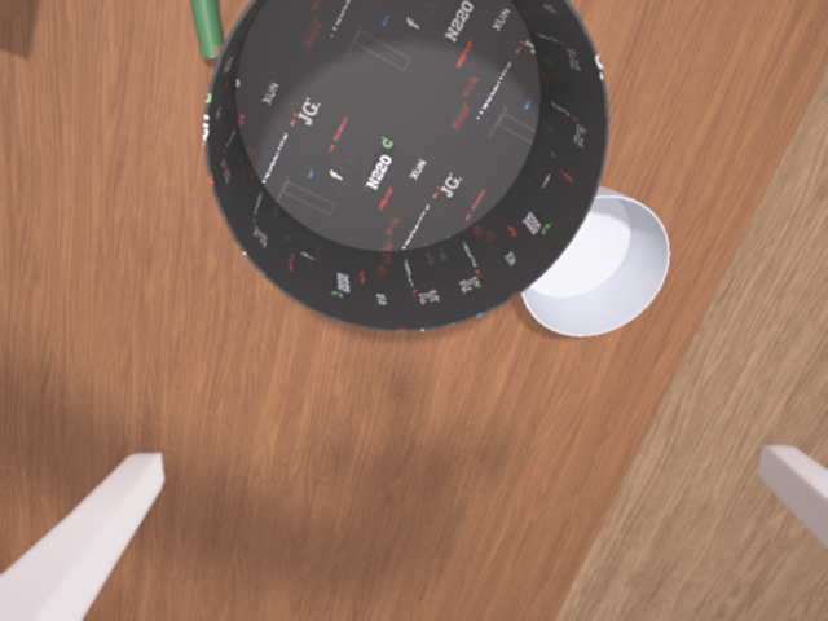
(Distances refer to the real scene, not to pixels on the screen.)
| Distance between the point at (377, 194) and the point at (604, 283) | 9.1 inches |
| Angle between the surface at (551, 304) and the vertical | 9° |
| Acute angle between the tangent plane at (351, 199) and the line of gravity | 90° |
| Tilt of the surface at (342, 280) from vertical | 0° |
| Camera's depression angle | 61° |
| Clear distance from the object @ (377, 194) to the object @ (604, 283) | 0.6 inches |
